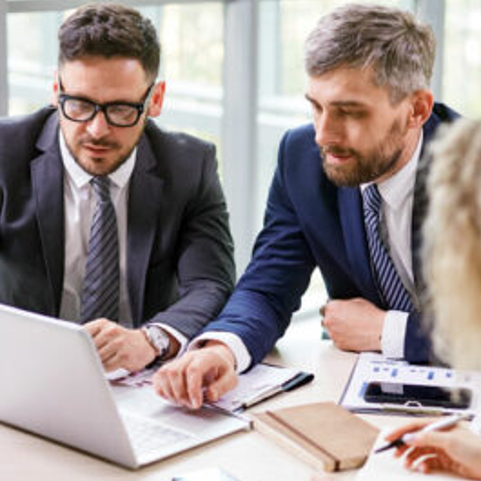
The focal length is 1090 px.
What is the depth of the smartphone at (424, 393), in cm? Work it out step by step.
Edges: (363, 392), (472, 399)
True size parallel to the image plane ≈ 20.9 cm
Size in the image = √((472 - 363)² + (399 - 392)²) = 109 px
Distance = focal length × true size / size in the image = 1090 × 20.9 / 109 = 209.0 cm
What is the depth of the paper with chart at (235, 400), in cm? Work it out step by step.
Edges: (115, 385), (313, 377)
True size parallel to the image plane ≈ 39.2 cm
Size in the image = √((313 - 115)² + (385 - 377)²) = 198 px
Distance = focal length × true size / size in the image = 1090 × 39.2 / 198 = 215.8 cm
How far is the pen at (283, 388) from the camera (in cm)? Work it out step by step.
Edges: (238, 410), (312, 373)
True size parallel to the image plane ≈ 16.4 cm
Size in the image = √((312 - 238)² + (410 - 373)²) = 83 px
Distance = focal length × true size / size in the image = 1090 × 16.4 / 83 = 215.4 cm
